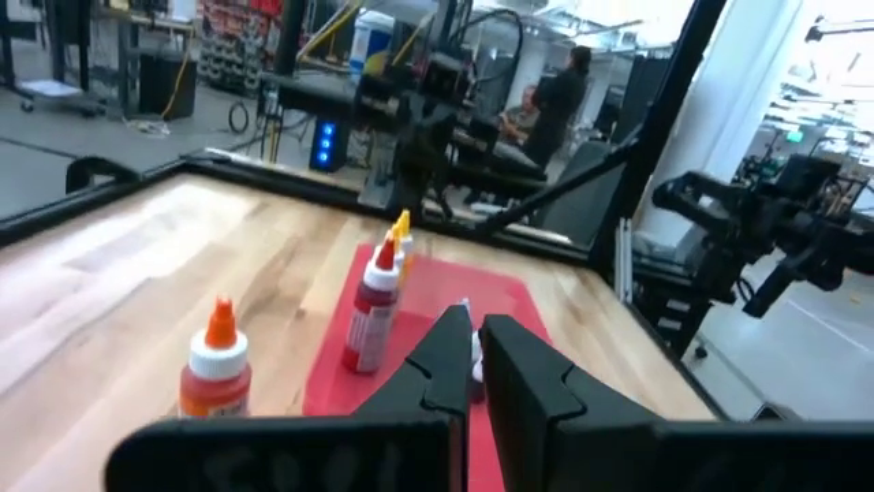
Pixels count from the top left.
If this photo were mirrored side-to-side, on which side of centre would the orange-capped food coloring bottle near 216,373 be: right or left?
right
Suppose the orange-capped food coloring bottle near 216,373 moved straight down the image without any sideways drift. Would it end up in the right half of the frame?
no
With fake shallow focus locked on the nearest part of the scene, which of the orange-capped food coloring bottle near 216,373 or the red bottle near 377,287 would look softer?
the red bottle
